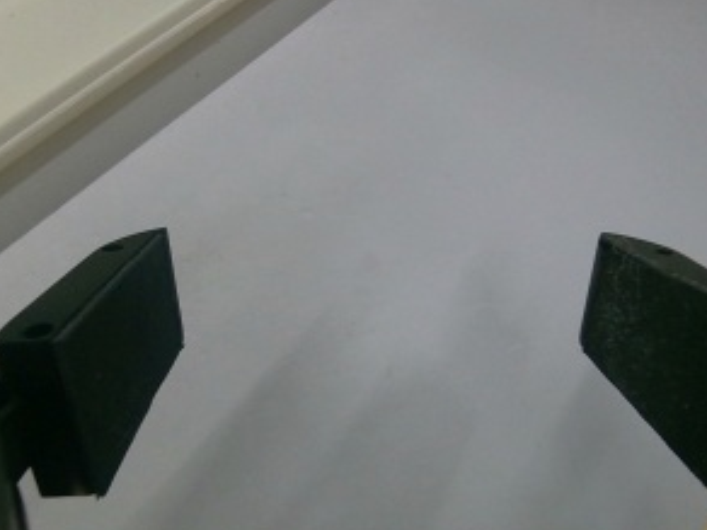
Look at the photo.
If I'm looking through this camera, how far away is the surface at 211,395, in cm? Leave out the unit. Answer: 13.0
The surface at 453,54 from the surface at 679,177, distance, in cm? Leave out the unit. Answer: 8.7
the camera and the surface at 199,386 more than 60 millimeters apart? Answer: yep
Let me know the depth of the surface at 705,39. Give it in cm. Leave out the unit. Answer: 19.8
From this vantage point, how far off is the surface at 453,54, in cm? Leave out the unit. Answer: 19.5
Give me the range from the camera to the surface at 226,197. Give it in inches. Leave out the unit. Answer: 6.4
